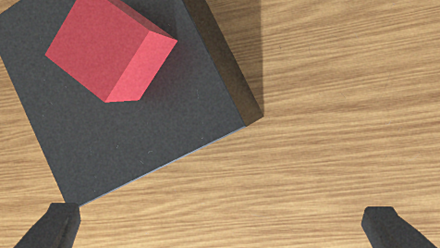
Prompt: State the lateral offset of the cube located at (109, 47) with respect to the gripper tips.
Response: Roughly 4.8 cm left.

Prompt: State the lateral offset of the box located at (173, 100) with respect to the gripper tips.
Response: Roughly 2.0 cm left.

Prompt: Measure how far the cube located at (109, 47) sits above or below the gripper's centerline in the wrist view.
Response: Estimate: 2.6 cm up.

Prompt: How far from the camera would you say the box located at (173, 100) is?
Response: Estimated at 22.7 cm.

